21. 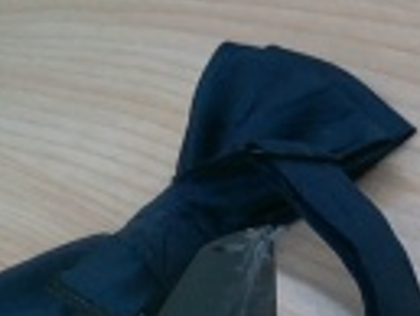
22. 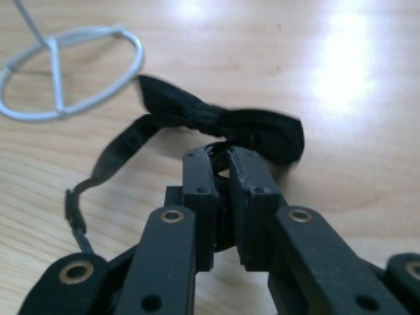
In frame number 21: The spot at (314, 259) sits 0.152 meters from the camera.
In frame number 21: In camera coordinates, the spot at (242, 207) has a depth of 0.152 meters.
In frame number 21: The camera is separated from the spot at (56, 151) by 0.221 meters.
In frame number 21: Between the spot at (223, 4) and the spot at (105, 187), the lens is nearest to the spot at (105, 187).
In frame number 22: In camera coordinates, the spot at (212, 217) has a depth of 0.081 meters.
